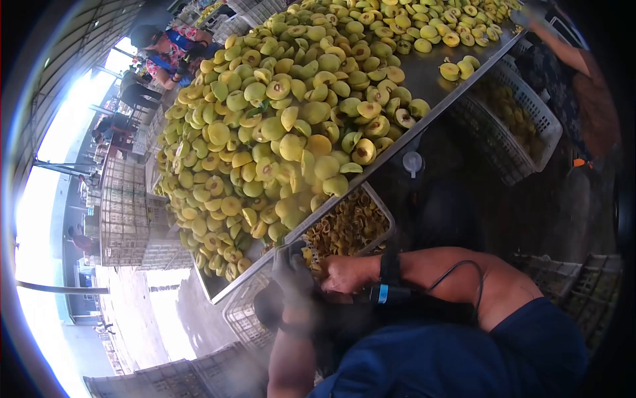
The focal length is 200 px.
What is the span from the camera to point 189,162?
1.700 ft

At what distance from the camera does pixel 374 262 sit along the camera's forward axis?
33.3 centimetres

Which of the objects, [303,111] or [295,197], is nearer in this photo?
[303,111]

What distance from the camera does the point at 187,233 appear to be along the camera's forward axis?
679 millimetres

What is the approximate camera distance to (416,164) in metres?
0.595

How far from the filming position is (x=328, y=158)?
0.424 meters

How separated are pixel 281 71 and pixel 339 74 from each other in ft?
0.507

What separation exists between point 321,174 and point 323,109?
151 millimetres

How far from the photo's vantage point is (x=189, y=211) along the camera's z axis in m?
0.564

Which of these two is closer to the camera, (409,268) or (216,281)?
(409,268)

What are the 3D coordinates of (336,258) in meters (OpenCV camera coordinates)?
(0.030, 0.096, 0.374)

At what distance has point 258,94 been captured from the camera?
42.0 centimetres

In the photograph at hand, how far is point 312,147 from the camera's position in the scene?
1.486ft

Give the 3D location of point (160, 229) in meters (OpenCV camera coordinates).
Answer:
(-0.872, 0.121, 0.862)

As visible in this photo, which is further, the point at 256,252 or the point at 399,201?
the point at 399,201

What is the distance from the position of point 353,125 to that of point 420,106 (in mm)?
187

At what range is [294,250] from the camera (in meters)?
0.386

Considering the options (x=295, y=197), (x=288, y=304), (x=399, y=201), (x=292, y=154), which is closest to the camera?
(x=288, y=304)

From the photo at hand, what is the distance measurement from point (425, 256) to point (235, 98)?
538mm

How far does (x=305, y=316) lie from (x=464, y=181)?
0.805 metres

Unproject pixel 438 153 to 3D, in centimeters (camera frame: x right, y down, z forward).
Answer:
(50.9, -23.2, 74.7)

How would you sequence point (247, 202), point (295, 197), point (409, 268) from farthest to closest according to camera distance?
point (247, 202) > point (295, 197) > point (409, 268)

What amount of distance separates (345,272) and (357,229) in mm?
381
